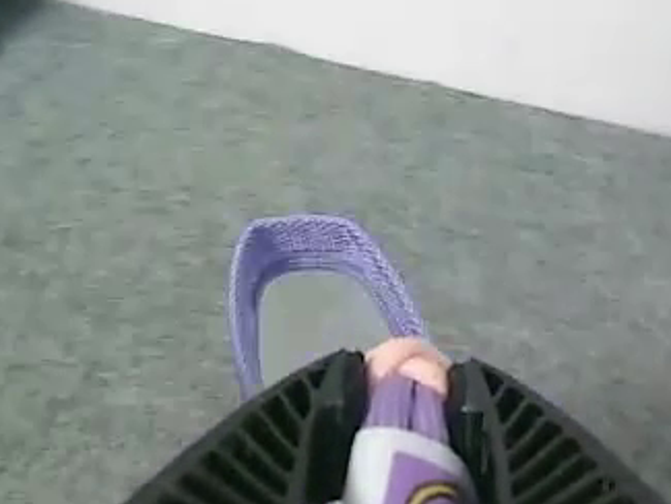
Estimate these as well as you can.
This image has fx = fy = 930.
What's the depth to the point at (89, 19)?
Answer:
The camera is 648mm from the point at (89, 19).
What's the depth to the point at (368, 168)?
Answer:
The camera is 530mm from the point at (368, 168).
What's the depth to the point at (50, 306)?
Answer:
The camera is 496mm from the point at (50, 306).
